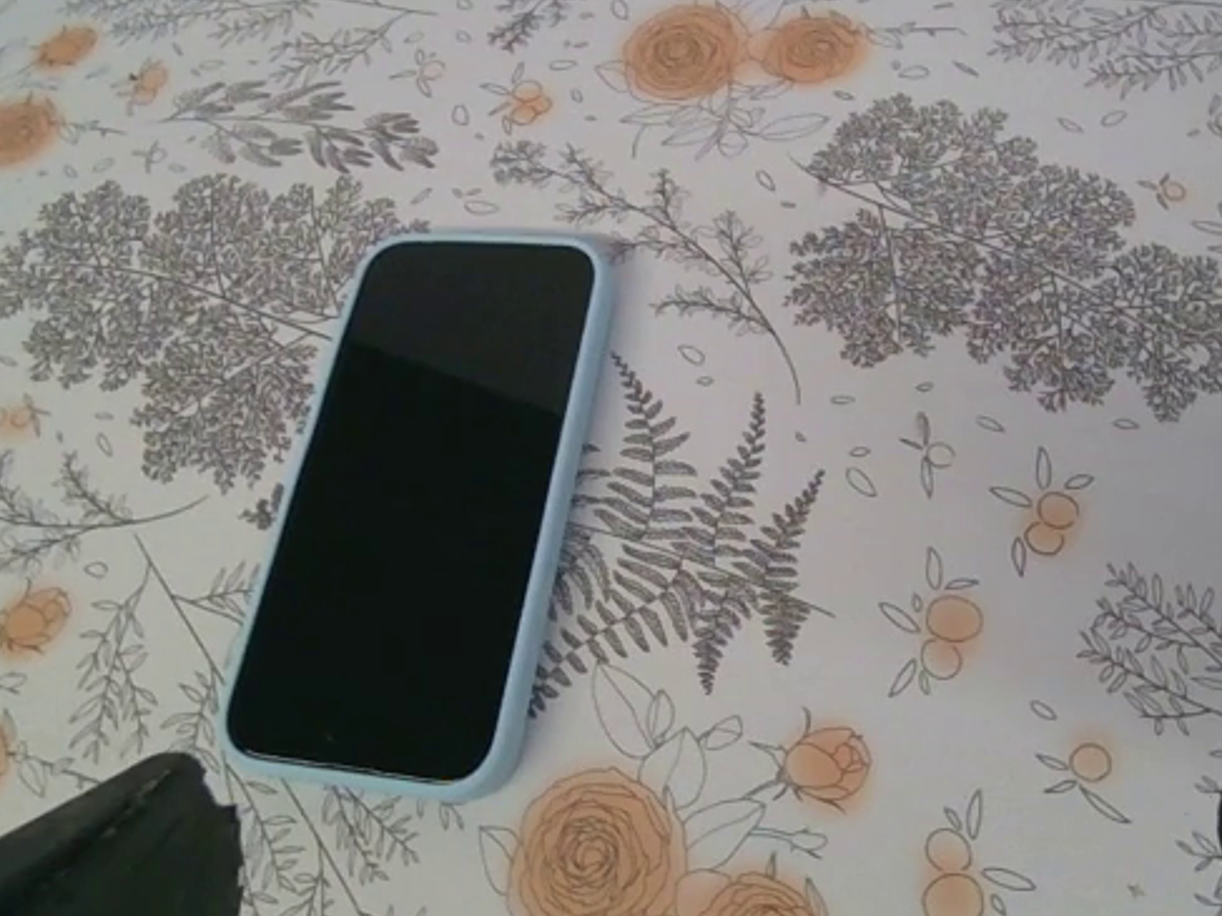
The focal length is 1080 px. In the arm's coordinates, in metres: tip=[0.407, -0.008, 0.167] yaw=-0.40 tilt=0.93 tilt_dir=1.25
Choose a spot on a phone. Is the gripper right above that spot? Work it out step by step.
Phone: at (392, 628)
Spot straight below the gripper: (838, 910)
Gap right in the image ≈ -0.104 m
Gap up in the image ≈ 0.061 m
Image right, in the arm's axes = (cos(yaw), sin(yaw)) = (cos(-0.40), sin(-0.40)) = (0.921, -0.389)
Image up, in the arm's axes = (-sin(yaw), cos(yaw)) = (0.389, 0.921)
Move = gap right × image right + gap up × image up = -0.104 × (0.921, -0.389) + 0.061 × (0.389, 0.921) = (-0.072, 0.097) m
New position = tip + move = (0.407, -0.008) + (-0.072, 0.097) = (0.335, 0.089) m
Distance to move = √((-0.072)² + 0.097²) = 0.121 m
Lined up (within 0.02 m)? 0.121 ≥ 0.02, so no
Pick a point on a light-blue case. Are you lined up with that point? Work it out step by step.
Light-blue case: at (498, 766)
Spot straight below the gripper: (838, 910)
Gap right in the image ≈ -0.075 m
Gap up in the image ≈ 0.029 m
Image right, in the arm's axes = (cos(yaw), sin(yaw)) = (cos(-0.40), sin(-0.40)) = (0.921, -0.389)
Image up, in the arm's axes = (-sin(yaw), cos(yaw)) = (0.389, 0.921)
Move = gap right × image right + gap up × image up = -0.075 × (0.921, -0.389) + 0.029 × (0.389, 0.921) = (-0.058, 0.056) m
New position = tip + move = (0.407, -0.008) + (-0.058, 0.056) = (0.349, 0.048) m
Distance to move = √((-0.058)² + 0.056²) = 0.081 m
Lined up (within 0.02 m)? 0.081 ≥ 0.02, so no
